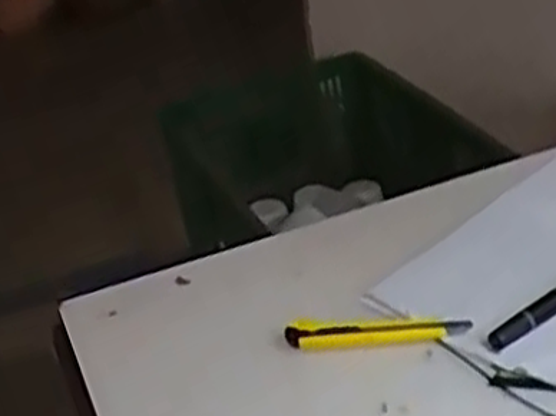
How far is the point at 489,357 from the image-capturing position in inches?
25.72

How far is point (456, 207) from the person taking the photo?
32.71 inches

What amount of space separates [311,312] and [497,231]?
183 millimetres

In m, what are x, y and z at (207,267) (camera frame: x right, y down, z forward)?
(-0.058, 0.049, 0.799)

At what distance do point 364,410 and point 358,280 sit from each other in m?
0.159

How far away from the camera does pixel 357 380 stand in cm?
64.8

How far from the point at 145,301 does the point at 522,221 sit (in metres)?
0.315

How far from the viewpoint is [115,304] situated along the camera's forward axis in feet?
2.493

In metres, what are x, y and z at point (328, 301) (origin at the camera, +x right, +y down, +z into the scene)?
(0.039, 0.071, 0.726)

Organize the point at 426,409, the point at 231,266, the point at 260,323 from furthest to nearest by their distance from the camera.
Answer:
1. the point at 231,266
2. the point at 260,323
3. the point at 426,409

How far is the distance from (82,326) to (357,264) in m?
0.218

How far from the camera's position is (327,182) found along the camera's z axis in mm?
2197

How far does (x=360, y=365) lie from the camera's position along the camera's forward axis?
0.663 m

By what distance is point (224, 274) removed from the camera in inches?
30.64

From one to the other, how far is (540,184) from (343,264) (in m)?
0.205

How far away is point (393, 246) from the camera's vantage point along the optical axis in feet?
2.593

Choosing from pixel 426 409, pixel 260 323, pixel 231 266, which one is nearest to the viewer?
pixel 426 409

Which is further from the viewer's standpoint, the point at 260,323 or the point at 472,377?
the point at 260,323

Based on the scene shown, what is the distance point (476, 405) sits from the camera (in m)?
0.613

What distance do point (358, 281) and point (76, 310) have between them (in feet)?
0.721

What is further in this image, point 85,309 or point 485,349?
point 85,309

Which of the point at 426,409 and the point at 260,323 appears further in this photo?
the point at 260,323

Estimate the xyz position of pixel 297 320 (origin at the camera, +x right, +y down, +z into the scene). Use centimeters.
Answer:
(1.4, 8.2, 69.9)
